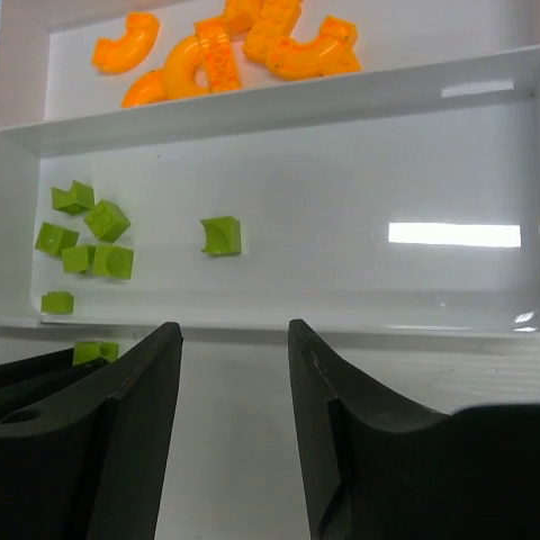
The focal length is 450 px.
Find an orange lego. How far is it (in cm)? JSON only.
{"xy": [114, 56], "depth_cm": 24.7}
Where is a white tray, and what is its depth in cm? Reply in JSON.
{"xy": [443, 156], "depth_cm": 19.0}
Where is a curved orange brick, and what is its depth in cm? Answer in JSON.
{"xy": [146, 90], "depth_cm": 23.5}
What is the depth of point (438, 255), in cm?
18.7
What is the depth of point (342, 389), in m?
0.087
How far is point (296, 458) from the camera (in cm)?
20.1
